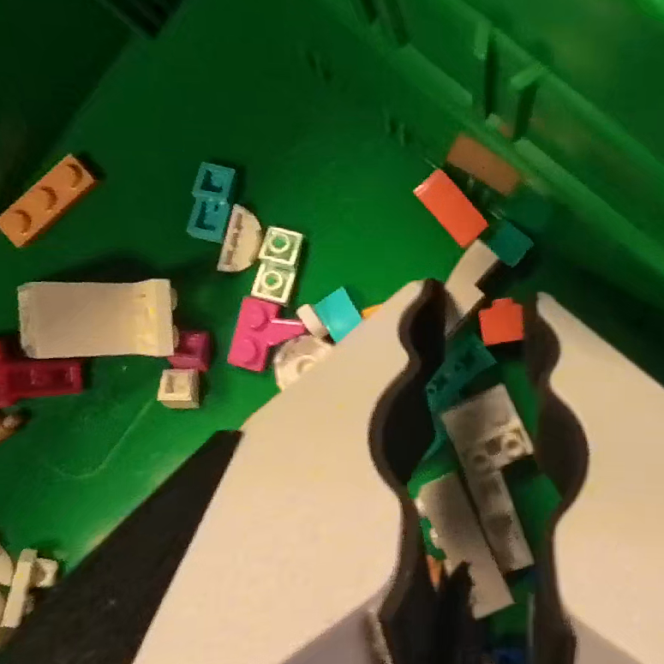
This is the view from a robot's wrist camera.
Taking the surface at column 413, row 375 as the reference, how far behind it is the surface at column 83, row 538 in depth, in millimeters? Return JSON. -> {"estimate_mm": 76}
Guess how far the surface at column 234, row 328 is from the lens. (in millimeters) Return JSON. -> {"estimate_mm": 172}
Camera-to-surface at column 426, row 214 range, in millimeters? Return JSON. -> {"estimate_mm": 160}
